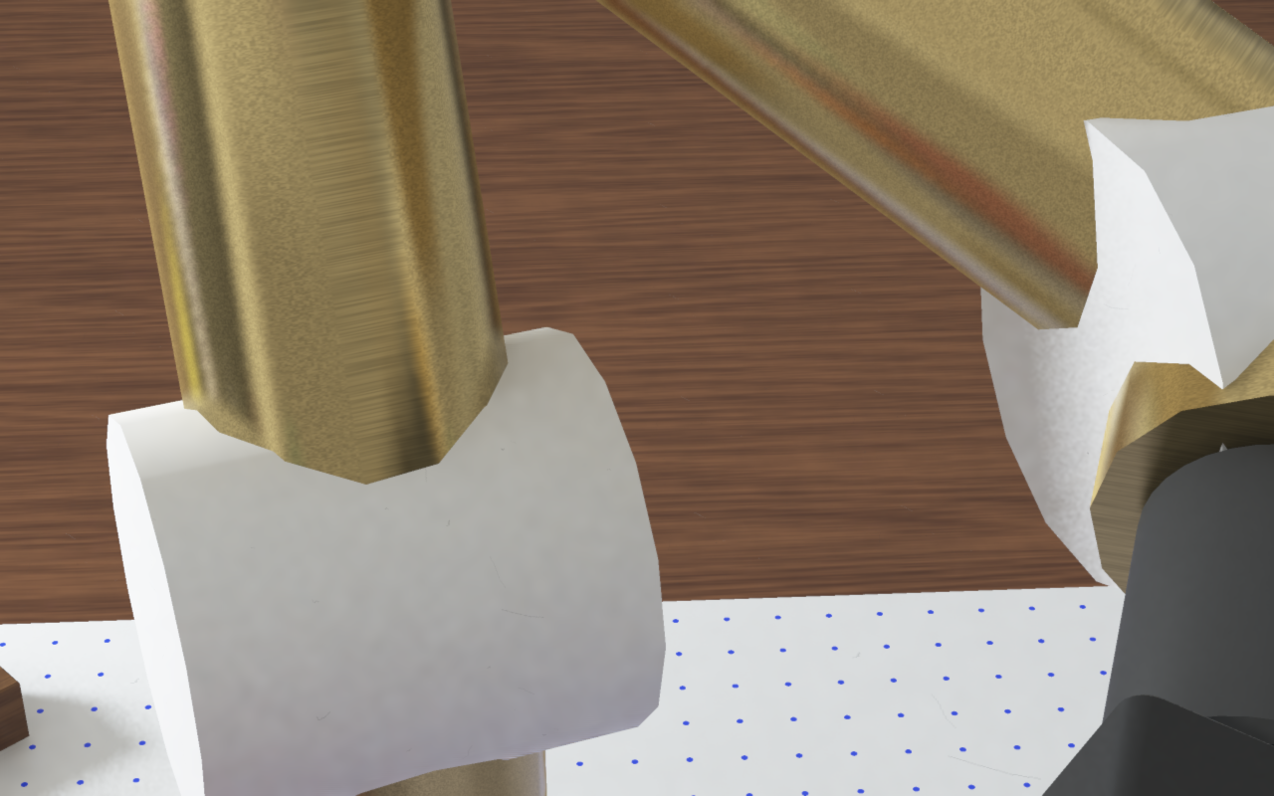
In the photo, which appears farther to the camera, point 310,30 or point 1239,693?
point 310,30

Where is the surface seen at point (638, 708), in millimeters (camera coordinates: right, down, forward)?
(0, 76, 622)

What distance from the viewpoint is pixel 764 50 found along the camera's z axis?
0.54 m

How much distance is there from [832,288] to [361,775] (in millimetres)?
1902

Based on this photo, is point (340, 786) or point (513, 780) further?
point (513, 780)

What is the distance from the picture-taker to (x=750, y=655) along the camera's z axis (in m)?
0.87

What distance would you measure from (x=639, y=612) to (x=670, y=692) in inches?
9.99

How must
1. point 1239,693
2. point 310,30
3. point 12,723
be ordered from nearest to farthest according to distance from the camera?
point 1239,693, point 310,30, point 12,723

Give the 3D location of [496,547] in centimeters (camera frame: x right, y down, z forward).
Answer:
(-3.3, 3.5, 58.9)

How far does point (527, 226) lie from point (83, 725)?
1762 mm

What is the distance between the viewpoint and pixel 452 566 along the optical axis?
58.5 cm

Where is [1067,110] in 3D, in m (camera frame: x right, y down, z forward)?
(0.088, -0.059, 0.522)

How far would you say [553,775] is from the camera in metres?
0.82

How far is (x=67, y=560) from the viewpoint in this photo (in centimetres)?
211.9

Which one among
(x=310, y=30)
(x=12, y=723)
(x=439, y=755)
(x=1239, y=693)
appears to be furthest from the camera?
(x=12, y=723)

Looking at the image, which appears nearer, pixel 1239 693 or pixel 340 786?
pixel 1239 693

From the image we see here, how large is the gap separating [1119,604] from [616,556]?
342mm

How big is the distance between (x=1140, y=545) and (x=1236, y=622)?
0.04 meters

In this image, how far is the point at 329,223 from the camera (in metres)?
0.57

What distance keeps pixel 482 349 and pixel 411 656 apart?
75 millimetres

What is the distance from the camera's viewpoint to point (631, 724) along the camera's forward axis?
0.64 meters

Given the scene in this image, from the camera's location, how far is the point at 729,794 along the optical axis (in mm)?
810

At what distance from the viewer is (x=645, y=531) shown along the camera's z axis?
0.60m
